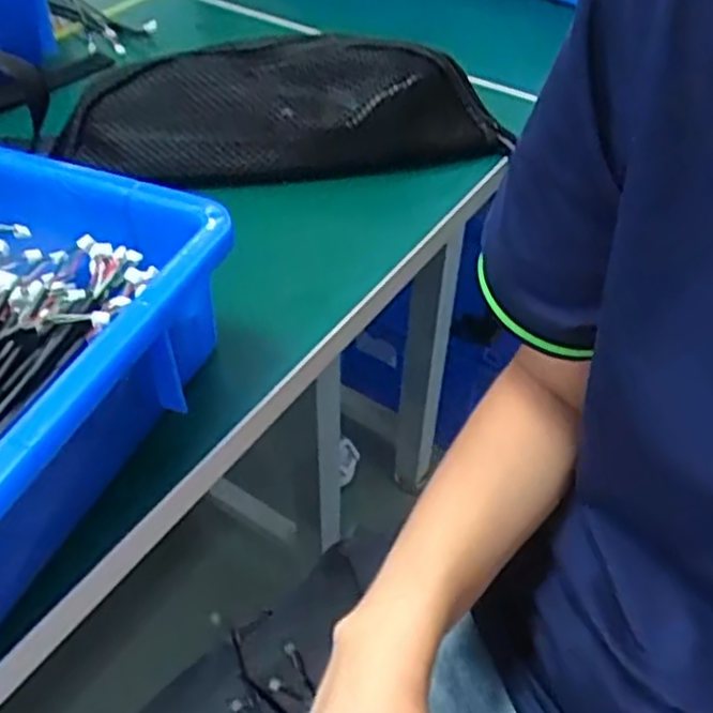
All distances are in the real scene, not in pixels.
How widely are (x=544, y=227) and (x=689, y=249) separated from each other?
71 mm

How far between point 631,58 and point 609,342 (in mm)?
112

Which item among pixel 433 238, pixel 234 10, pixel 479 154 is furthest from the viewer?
pixel 234 10

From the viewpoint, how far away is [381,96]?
0.471m

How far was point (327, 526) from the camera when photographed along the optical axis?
0.930 m

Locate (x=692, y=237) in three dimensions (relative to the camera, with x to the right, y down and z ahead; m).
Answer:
(0.119, -0.042, 0.264)

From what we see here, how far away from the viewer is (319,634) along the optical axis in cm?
50.1

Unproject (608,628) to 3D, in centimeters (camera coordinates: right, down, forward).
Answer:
(12.8, 13.8, 38.0)

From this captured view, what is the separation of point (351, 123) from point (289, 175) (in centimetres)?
5.1

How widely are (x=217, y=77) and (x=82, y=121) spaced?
0.287 feet

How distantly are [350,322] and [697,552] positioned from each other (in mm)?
196

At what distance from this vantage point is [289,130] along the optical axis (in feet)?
1.520

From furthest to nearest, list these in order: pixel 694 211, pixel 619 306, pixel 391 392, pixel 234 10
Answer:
1. pixel 391 392
2. pixel 234 10
3. pixel 619 306
4. pixel 694 211

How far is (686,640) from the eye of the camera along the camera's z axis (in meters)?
0.349

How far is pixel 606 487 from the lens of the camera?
367 millimetres

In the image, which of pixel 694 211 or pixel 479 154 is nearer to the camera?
pixel 694 211

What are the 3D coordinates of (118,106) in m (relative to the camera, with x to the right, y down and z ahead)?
(-0.147, -0.154, 0.461)

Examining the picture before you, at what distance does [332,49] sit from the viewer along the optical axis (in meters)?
0.480

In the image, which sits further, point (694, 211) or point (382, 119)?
point (382, 119)

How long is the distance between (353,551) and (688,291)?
0.325m

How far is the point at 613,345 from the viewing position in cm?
31.3

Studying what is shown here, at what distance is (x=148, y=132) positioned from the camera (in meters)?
0.458
